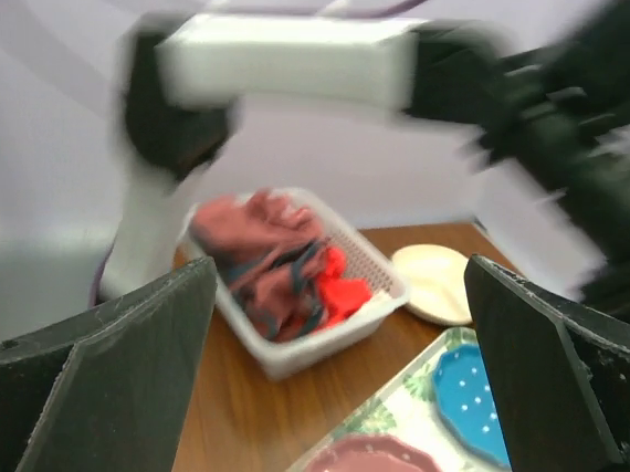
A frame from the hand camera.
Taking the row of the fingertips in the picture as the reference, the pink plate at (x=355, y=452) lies below it.
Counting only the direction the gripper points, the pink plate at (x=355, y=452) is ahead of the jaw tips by 3 centimeters.
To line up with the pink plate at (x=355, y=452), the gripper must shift right.
